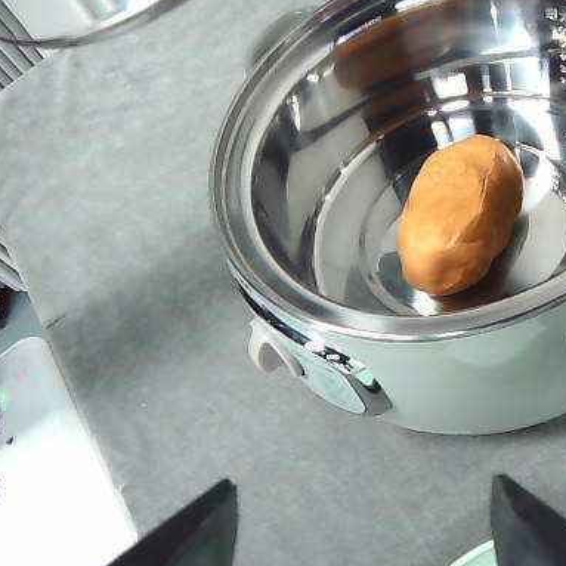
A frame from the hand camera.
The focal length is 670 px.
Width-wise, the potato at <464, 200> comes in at 59 millimetres.
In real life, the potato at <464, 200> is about 88 millimetres long.
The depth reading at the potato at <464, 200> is 336 millimetres.
